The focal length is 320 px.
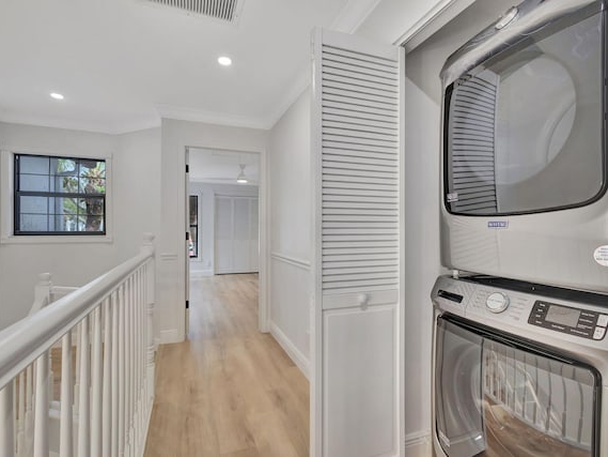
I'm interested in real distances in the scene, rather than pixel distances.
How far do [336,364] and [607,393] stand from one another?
0.85 meters

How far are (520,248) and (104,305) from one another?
134cm

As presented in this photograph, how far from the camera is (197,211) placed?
25.2 feet

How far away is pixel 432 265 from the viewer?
1541mm

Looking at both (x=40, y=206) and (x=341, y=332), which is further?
(x=40, y=206)

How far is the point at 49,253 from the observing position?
3538 mm

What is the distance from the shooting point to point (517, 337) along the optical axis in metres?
0.95

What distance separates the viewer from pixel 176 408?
210cm

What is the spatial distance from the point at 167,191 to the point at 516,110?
304 cm

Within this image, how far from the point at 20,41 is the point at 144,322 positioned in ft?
6.54

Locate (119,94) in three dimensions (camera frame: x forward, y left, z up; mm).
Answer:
(2876, 1677, 1213)

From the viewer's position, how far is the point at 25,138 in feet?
11.3

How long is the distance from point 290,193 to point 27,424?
225cm

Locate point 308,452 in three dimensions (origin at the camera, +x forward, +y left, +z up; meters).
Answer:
(1.70, -0.02, -1.20)

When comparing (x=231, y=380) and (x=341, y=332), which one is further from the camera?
(x=231, y=380)

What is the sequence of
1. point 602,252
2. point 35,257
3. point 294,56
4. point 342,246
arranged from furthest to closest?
point 35,257 > point 294,56 > point 342,246 > point 602,252

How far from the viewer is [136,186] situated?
11.9 feet

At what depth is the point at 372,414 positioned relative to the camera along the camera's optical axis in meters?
1.40

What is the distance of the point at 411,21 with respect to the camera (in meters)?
1.30

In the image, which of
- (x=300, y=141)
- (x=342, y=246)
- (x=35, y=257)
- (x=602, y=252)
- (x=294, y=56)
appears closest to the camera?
(x=602, y=252)

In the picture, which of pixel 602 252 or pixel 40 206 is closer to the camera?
pixel 602 252

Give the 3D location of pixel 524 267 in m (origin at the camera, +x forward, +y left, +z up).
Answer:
(0.96, -0.67, -0.12)

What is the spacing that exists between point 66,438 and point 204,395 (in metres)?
1.73
